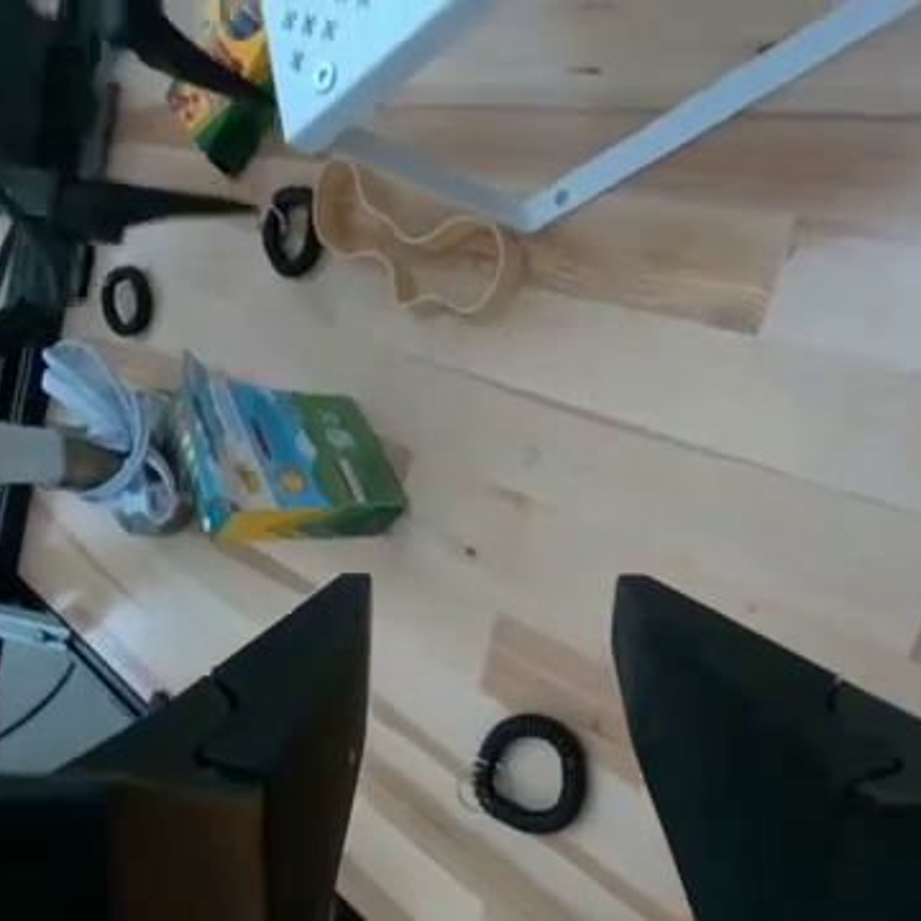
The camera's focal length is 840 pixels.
(1) The box near <292, 477>: how wide?
A. 23 centimeters
B. 11 centimeters
Solution: B.
(2) depth from camera for the box near <292, 477>
A. 11 centimeters
B. 37 centimeters
C. 21 centimeters
Solution: B.
